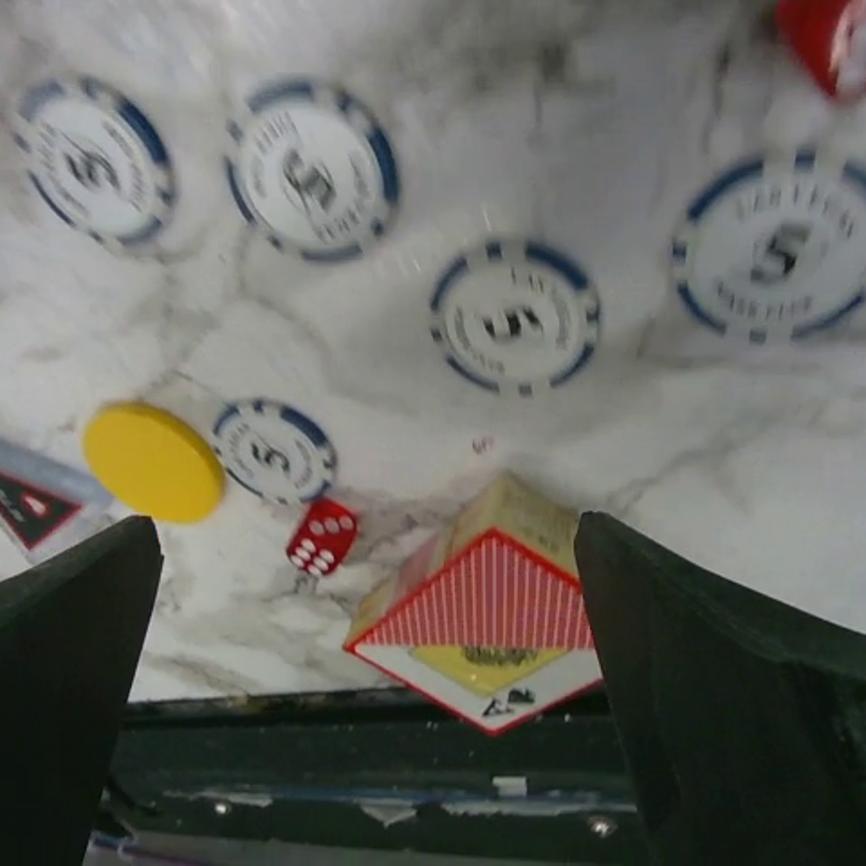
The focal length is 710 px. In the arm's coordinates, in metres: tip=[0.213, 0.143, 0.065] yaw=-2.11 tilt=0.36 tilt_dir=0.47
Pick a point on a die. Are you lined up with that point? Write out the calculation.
Die: pixel (322, 542)
Where the gripper would land: (433, 388)
Gap right in the picture: about -0.030 m
Gap up in the picture: about -0.054 m
Picture right, in the arm's axes = (cos(yaw), sin(yaw)) = (cos(-2.11), sin(-2.11)) = (-0.513, -0.858)
Picture up, in the arm's axes = (-sin(yaw), cos(yaw)) = (0.858, -0.513)
Move = gap right * picture right + gap up * picture up = -0.030 * (-0.513, -0.858) + (-0.054) * (0.858, -0.513) = (-0.031, 0.053) m
Target = tip + move = (0.213, 0.143) + (-0.031, 0.053) = (0.182, 0.196) m
Length of the move = sqrt((-0.031)^2 + 0.053^2) = 0.061 m
Lined up (within 0.02 m)? 0.061 >= 0.02, so no
